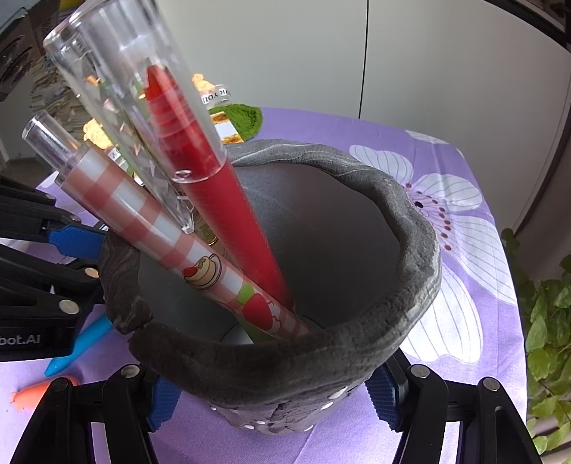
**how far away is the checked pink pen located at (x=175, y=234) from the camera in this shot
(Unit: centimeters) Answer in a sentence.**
Seen from the camera, the checked pink pen located at (x=175, y=234) lies at a depth of 5.2 cm.

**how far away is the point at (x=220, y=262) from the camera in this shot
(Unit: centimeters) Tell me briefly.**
The point at (x=220, y=262) sits 6.0 cm from the camera.

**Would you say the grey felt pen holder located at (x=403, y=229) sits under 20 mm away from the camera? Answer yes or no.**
no

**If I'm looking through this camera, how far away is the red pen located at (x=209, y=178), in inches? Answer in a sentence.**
The red pen located at (x=209, y=178) is at a depth of 2.0 in.

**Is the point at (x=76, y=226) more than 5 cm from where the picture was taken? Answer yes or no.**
yes

